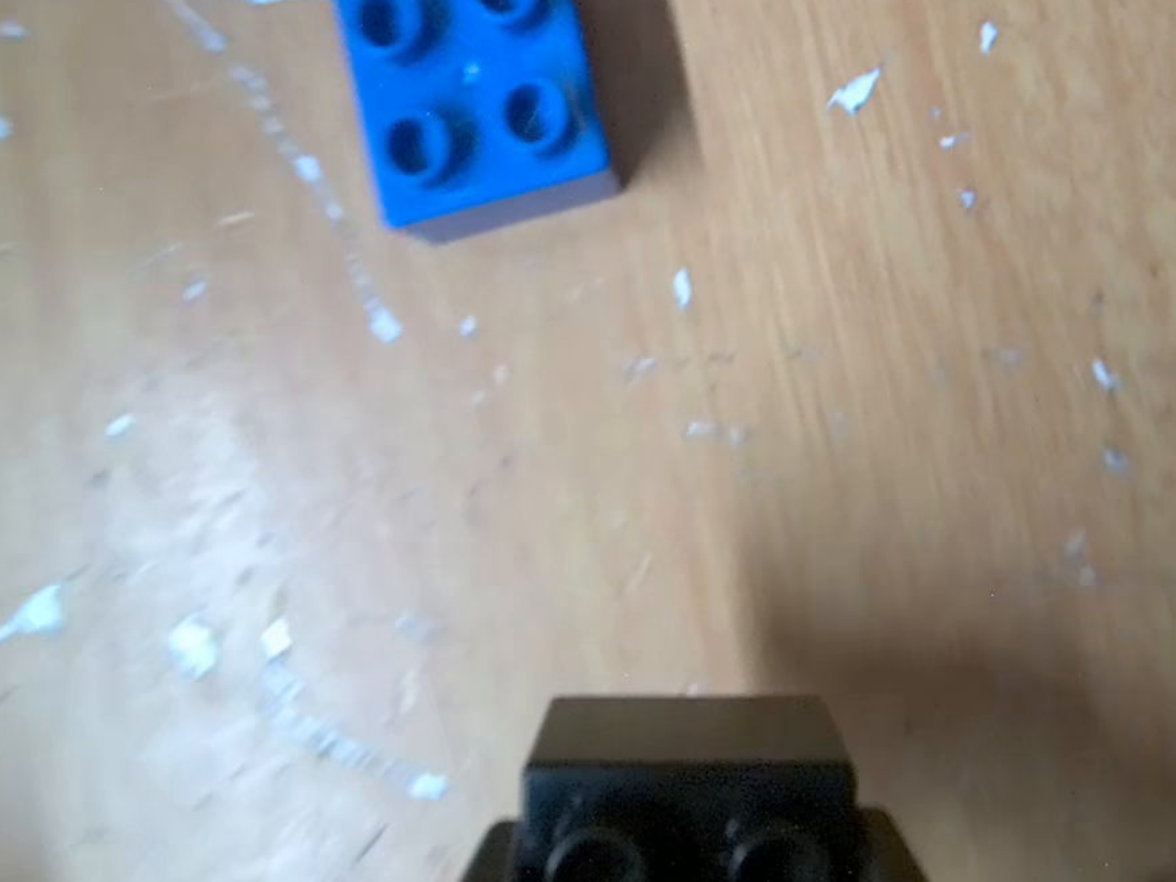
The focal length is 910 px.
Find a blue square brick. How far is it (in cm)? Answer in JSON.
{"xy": [468, 58], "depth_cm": 11.7}
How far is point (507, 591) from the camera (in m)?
0.136
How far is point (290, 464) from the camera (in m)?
0.138
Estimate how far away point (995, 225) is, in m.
0.132
